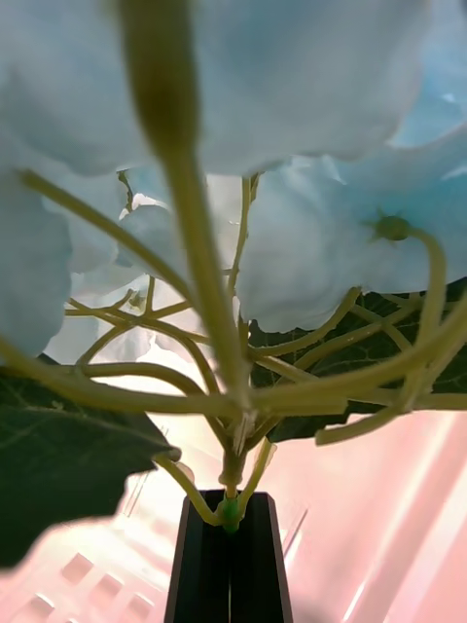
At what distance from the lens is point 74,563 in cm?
25.5

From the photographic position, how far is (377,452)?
239mm

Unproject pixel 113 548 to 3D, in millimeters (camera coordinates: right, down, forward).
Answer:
(-85, 171, 272)

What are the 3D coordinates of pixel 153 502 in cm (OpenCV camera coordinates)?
(-5.6, 13.7, 27.1)

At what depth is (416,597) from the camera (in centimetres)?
20.4

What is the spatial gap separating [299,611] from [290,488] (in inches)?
3.15

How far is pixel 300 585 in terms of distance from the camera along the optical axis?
0.247 metres

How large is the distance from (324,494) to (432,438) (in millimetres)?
76

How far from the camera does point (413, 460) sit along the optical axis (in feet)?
0.768

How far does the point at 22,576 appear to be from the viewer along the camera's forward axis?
23.7 centimetres

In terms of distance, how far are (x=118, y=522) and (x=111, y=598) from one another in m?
0.045

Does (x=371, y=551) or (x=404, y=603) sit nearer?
(x=404, y=603)

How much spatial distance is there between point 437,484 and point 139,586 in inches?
8.08

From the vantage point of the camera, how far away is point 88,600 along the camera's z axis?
9.36 inches

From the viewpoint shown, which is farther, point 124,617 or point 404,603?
point 124,617

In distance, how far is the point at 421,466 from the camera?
9.11 inches
